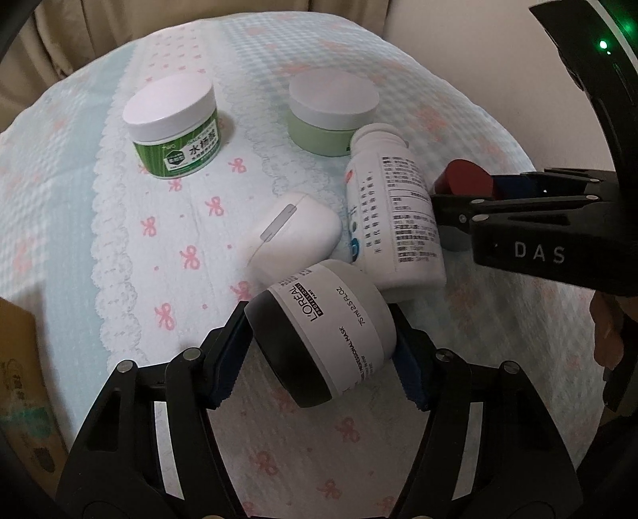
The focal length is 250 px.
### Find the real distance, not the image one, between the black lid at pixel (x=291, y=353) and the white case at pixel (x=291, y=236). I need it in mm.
66 mm.

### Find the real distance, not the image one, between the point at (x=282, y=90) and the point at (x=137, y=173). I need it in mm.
157 mm.

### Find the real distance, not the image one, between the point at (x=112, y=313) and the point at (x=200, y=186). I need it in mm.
97 mm.

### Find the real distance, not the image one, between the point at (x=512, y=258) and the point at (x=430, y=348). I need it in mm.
44 mm.

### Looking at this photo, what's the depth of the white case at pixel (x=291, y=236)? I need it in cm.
12.8 cm.

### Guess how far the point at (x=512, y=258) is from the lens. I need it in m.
0.063 m.

